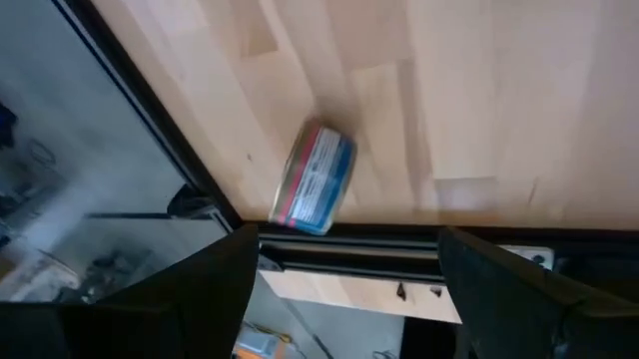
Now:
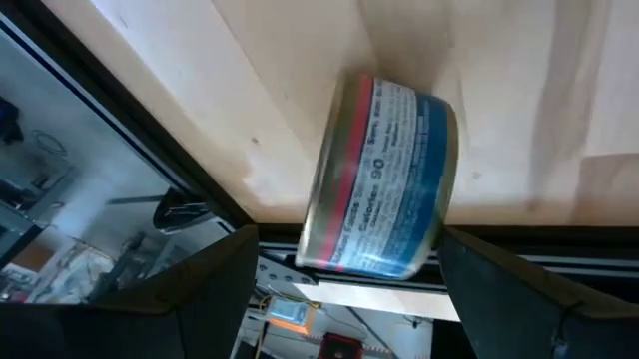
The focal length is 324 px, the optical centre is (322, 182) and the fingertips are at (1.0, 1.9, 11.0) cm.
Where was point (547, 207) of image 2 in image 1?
[423, 212]
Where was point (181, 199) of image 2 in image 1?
[191, 194]
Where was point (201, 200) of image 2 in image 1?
[206, 195]
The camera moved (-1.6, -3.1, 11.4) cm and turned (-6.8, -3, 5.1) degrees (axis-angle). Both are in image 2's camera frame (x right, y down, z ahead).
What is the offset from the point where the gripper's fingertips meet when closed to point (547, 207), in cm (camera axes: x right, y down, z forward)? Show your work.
Same point in image 1: (423, 212)
Lens distortion: small
With the camera's turn undone = (423, 212) rotated by (6.8, 3, -5.1) degrees = (442, 164)
Shift in x = 442 - 547 = -105 px
Pixels from centre = 442 - 322 = 120 px
Depth = (focal length * move right - pixels from centre * move ahead) / shift = (324 * (-1.6) - 120 * 11.4) / (-105) = (-518.4 - 1368) / (-105) = -1886.4 / (-105) = 18.0 cm
Right of the camera = (x - centre x) * depth / focal length = (547 - 322) * 18.0 / 324 = 12.5 cm
Down from the camera = (y - centre y) * depth / focal length = (207 - 182) * 18.0 / 324 = 1.4 cm
Offset = (right, down, depth) - fingertips = (12.5, 1.4, 18.0) - (1.0, 1.9, 11.0) = (11.5, -0.5, 7.0) cm
Between the fingers? no
